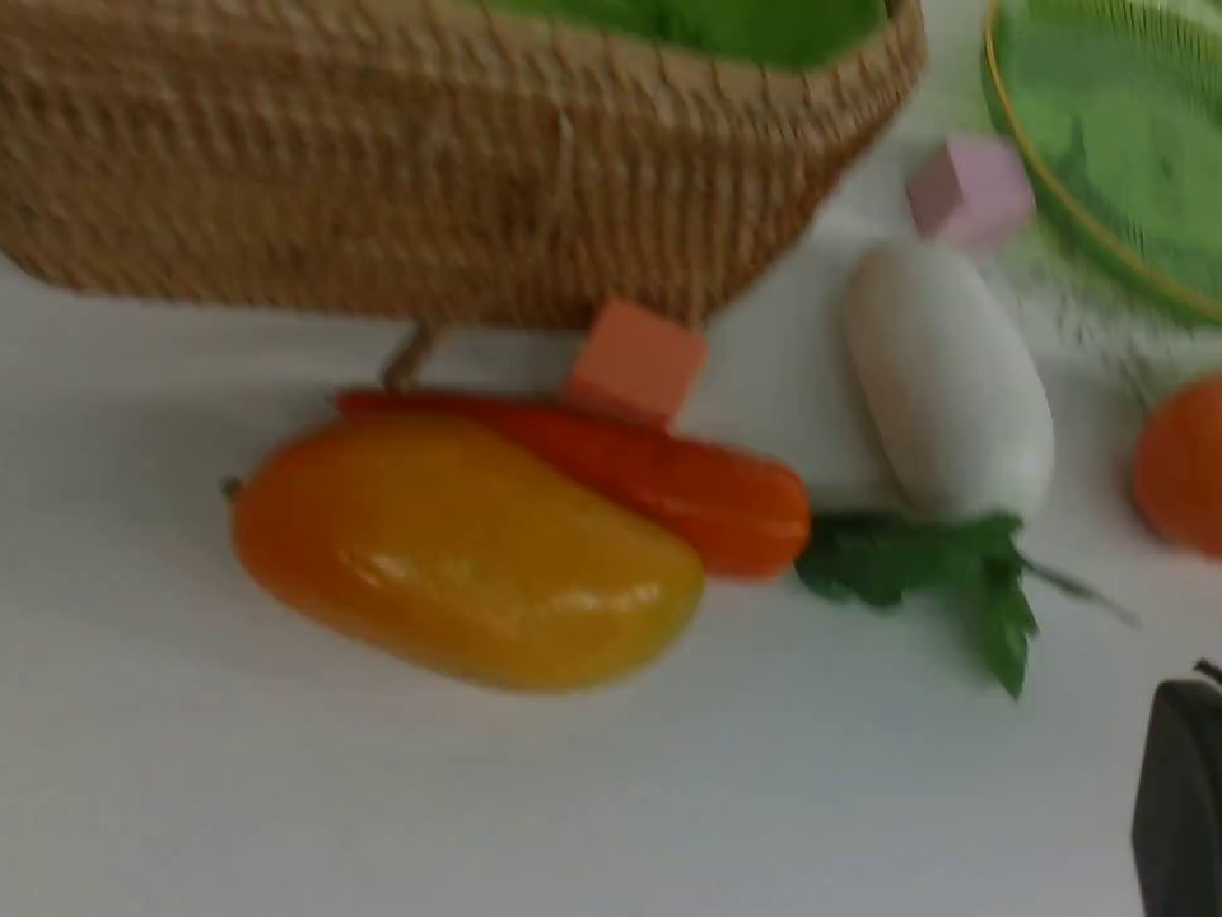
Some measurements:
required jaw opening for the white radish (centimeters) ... 6
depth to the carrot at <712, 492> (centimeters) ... 34
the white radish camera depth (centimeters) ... 40
